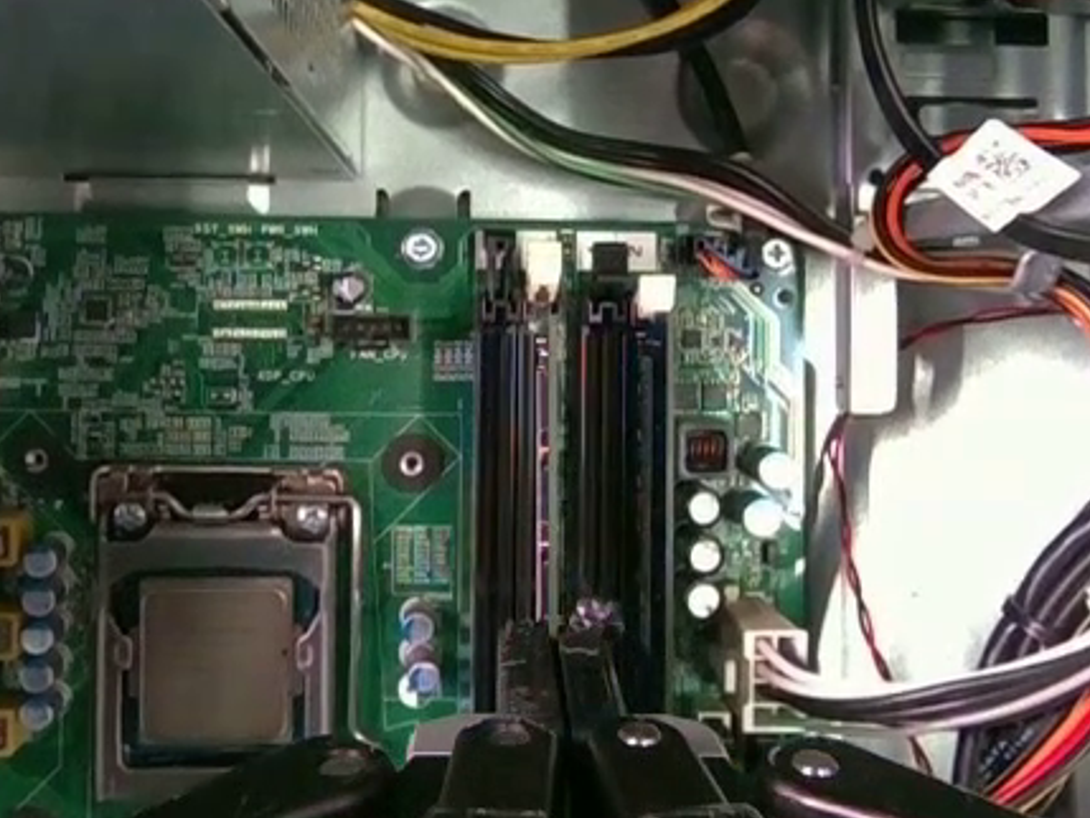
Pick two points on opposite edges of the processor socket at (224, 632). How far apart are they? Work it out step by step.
Actual size ≈ 4.9 cm
Opposite edges: (97, 635), (351, 631)
Size in the image = sqrt((351 - 97)^2 + (635 - 631)^2) = 254 px
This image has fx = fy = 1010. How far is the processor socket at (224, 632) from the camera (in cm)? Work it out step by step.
Depth = focal length * actual size / size in the image = 1010 * 4.9 / 254 = 19.5 cm
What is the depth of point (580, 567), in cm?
19.9
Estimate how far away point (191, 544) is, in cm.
19.7
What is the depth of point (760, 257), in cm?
20.7
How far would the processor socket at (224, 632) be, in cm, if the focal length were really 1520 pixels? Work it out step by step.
Depth = focal length * actual size / size in the image = 1520 * 4.9 / 254 = 29.3 cm
